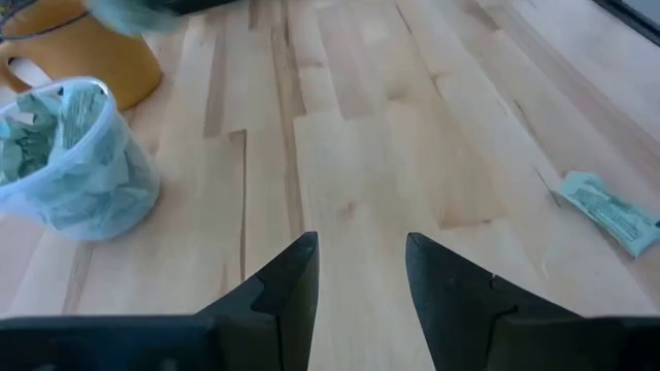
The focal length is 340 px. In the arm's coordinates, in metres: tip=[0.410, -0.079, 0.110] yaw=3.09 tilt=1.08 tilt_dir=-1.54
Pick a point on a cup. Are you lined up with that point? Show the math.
Cup: at (71, 155)
Where the gripper would land, going straight down: (378, 341)
Gap right in the image ≈ -0.167 m
Gap up in the image ≈ 0.084 m
Image right, in the arm's axes = (cos(yaw), sin(yaw)) = (cos(3.09), sin(3.09)) = (-0.999, 0.052)
Image up, in the arm's axes = (-sin(yaw), cos(yaw)) = (-0.052, -0.999)
Move = gap right × image right + gap up × image up = -0.167 × (-0.999, 0.052) + 0.084 × (-0.052, -0.999) = (0.162, -0.093) m
Target = tip + move = (0.410, -0.079) + (0.162, -0.093) = (0.572, -0.172) m
Length of the move = √(0.162² + (-0.093)²) = 0.187 m
Lined up (within 0.02 m)? 0.187 ≥ 0.02, so no
